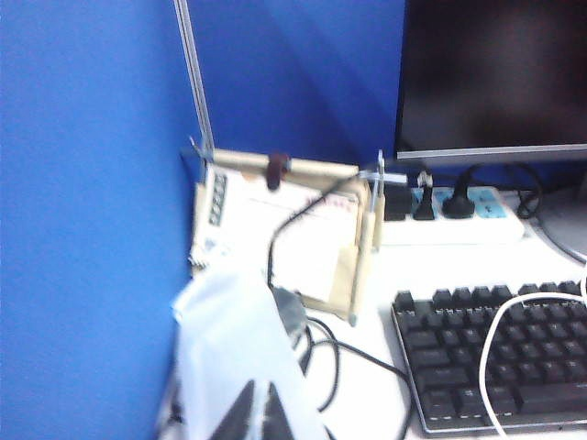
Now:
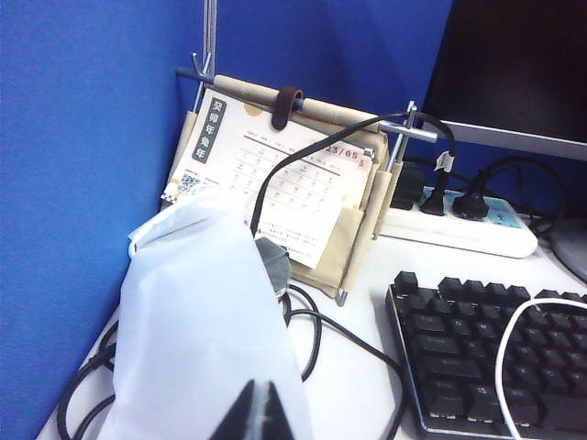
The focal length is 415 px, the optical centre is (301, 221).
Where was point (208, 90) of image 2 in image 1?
[210, 164]
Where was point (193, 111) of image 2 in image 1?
[200, 182]
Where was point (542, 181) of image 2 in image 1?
hidden
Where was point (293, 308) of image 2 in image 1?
[314, 338]
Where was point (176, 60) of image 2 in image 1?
[177, 144]
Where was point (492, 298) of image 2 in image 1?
[477, 302]
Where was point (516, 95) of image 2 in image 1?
[474, 120]
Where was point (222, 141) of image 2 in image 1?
[230, 207]
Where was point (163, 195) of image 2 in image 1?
[190, 258]
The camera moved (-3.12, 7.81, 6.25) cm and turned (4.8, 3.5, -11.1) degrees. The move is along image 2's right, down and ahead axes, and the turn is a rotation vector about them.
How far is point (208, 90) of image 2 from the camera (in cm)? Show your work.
Match in image 1: (210, 164)
Lens distortion: small
Without the rotation = (210, 164) rotated by (-4.8, -3.5, 11.1) degrees = (194, 179)
Disparity in y = 179 - 90 = 89 px
Pixels from centre = 179 - 221 = -42 px
Depth = (focal length * move down - pixels from centre * move ahead) / disparity = (415 * 7.81 - (-42) * 6.25) / 89 = (3241.15 - (-262.5)) / 89 = 3503.65 / 89 = 39.4 cm
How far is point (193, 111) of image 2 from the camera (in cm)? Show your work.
Match in image 1: (200, 182)
Lens distortion: small
Without the rotation = (200, 182) rotated by (-4.8, -3.5, 11.1) degrees = (180, 195)
Disparity in y = 195 - 111 = 84 px
Pixels from centre = 195 - 221 = -26 px
Depth = (focal length * move down - pixels from centre * move ahead) / disparity = (415 * 7.81 - (-26) * 6.25) / 84 = (3241.15 - (-162.5)) / 84 = 3403.65 / 84 = 40.5 cm
